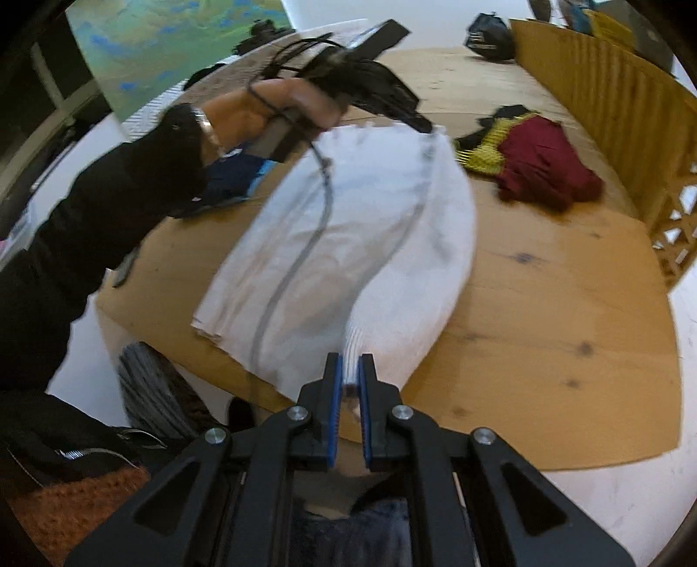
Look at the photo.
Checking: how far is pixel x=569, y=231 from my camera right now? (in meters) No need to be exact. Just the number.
0.26
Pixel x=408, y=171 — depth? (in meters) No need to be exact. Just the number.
0.38
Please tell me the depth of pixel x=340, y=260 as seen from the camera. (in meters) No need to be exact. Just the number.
0.33
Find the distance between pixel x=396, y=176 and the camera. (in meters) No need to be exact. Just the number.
0.38
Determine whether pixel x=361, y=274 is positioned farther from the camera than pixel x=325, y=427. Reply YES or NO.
YES
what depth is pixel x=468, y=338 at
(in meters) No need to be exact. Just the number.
0.24
